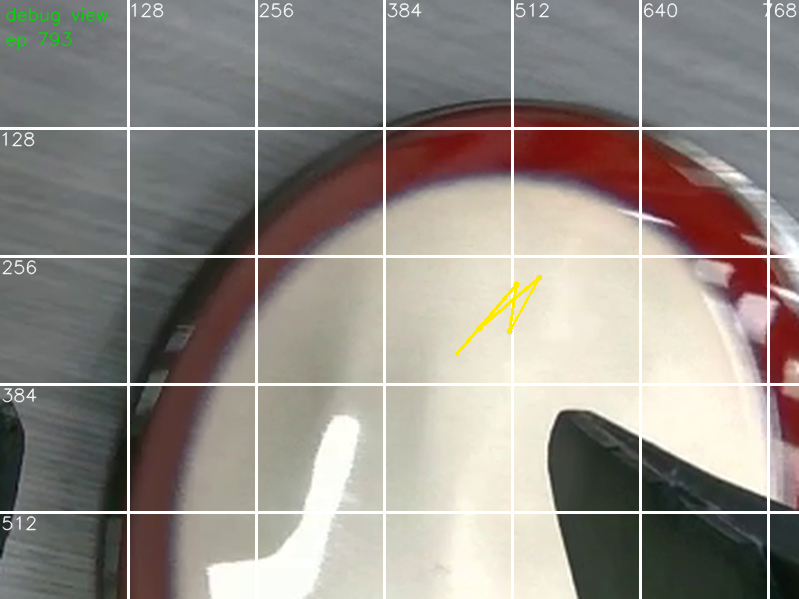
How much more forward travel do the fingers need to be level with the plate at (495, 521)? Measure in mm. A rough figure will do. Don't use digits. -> twenty-eight millimetres
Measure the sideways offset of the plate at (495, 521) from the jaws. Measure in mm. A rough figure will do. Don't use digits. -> right fifty-two millimetres
